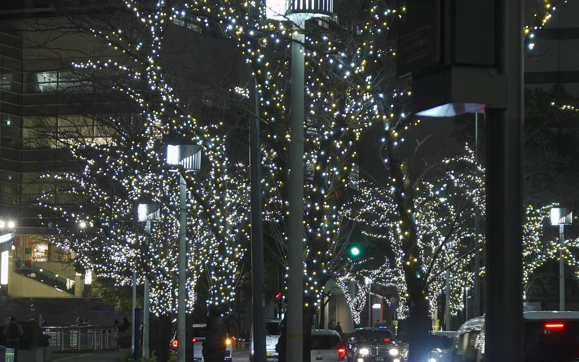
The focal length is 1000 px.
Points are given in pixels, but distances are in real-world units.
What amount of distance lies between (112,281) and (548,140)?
27.9 metres

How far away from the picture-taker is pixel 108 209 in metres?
35.8

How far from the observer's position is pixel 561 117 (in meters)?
46.4

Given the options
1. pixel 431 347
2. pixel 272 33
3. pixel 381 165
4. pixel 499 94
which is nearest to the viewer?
pixel 499 94

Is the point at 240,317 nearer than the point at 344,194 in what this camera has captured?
No

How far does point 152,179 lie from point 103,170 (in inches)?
223

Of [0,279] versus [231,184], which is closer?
[231,184]

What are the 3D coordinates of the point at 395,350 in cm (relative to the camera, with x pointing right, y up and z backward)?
(434, -693, -4082)

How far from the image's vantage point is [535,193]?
40.6 metres

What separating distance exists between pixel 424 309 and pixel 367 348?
99.1 ft

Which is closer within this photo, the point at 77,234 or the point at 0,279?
the point at 77,234

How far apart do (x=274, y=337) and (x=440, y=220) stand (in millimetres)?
7835

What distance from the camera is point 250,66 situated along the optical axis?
52.3 feet

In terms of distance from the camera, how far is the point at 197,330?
3629cm

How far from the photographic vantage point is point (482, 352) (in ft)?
45.4

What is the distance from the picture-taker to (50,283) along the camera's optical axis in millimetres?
79389

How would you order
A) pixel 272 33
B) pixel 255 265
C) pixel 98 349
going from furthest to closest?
pixel 98 349
pixel 255 265
pixel 272 33

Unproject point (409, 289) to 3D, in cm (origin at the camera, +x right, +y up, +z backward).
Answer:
(144, -131, -1201)

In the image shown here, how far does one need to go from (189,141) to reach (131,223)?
14045mm

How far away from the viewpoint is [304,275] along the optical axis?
49.3 ft

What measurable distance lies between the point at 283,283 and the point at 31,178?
35.0 metres

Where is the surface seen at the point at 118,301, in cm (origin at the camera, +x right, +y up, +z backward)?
(-1123, -793, -6629)

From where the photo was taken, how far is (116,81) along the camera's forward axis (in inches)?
908
